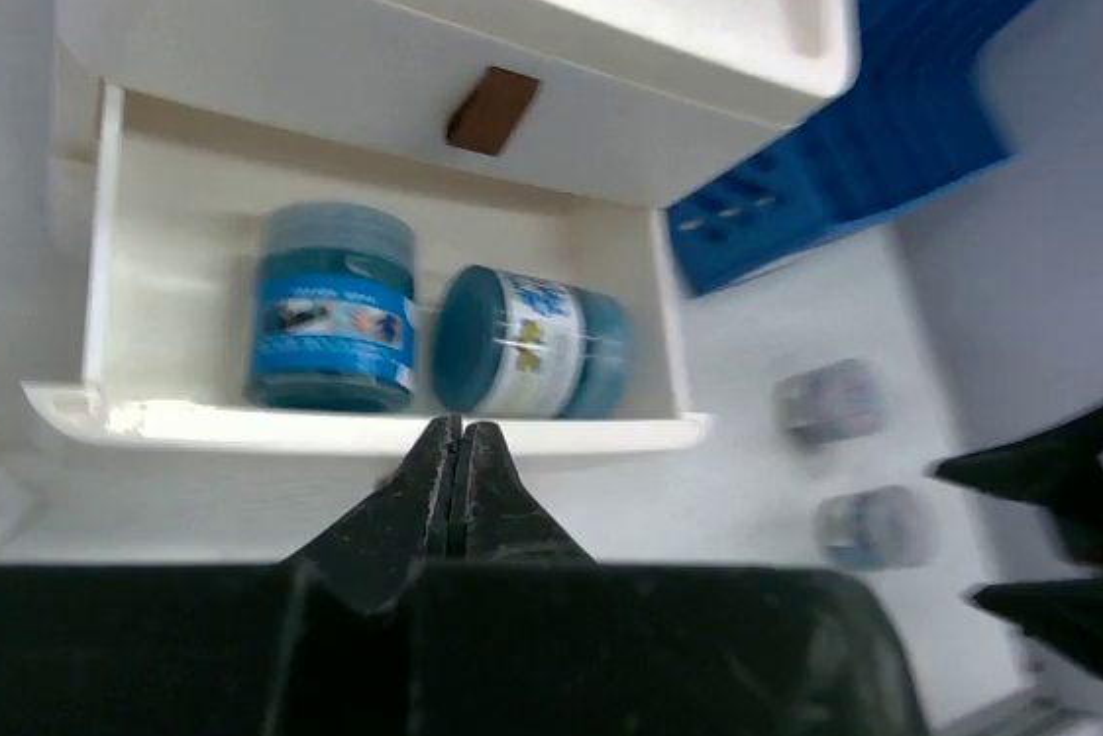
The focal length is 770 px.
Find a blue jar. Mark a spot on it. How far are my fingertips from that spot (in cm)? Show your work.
Where the fingertips would meet: at (465, 435), depth ≈ 14.9 cm
Blue jar: at (336, 322), depth ≈ 28.5 cm
Forward = object depth - fingertip depth = 28.5 - 14.9 = 13.6 cm
Right of the fingertips ≈ -5.3 cm
Down from the fingertips ≈ -2.6 cm
Distance = √(forward² + right² + down²) = √(13.6² + (-5.3)² + (-2.6)²) = 14.8 cm
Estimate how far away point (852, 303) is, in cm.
70.4
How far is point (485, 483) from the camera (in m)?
0.107
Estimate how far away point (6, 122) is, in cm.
37.5
